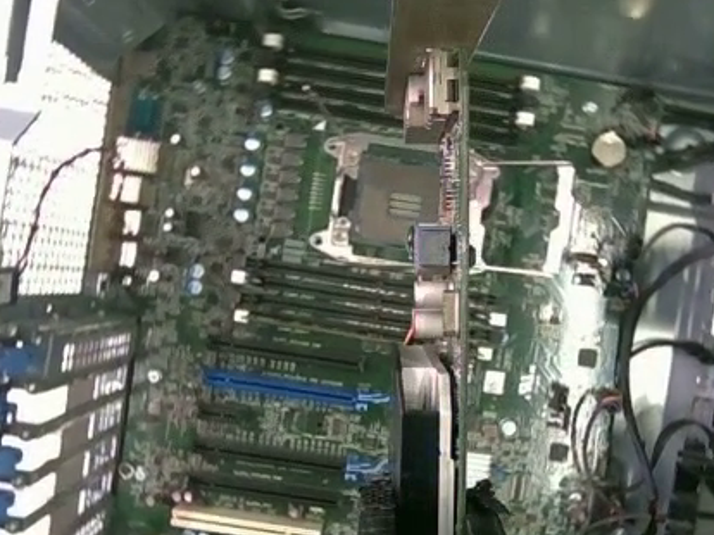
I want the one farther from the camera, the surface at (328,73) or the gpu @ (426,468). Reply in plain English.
Checking the surface at (328,73) against the gpu @ (426,468), the farther from the camera turns out to be the surface at (328,73).
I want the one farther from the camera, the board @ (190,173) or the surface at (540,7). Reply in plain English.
Checking the board @ (190,173) against the surface at (540,7), the farther from the camera turns out to be the board @ (190,173).
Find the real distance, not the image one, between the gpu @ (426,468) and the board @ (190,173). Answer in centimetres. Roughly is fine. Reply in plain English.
The direct distance between the gpu @ (426,468) and the board @ (190,173) works out to 31 cm.
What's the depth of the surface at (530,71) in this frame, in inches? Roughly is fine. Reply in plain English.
Looking through the camera, the surface at (530,71) is about 16 in away.
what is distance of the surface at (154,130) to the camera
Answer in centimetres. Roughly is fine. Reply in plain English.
The estimated depth of the surface at (154,130) from the camera is 40 cm.
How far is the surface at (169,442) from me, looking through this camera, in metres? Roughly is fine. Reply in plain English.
Measured from the camera, the surface at (169,442) is 0.40 m away.
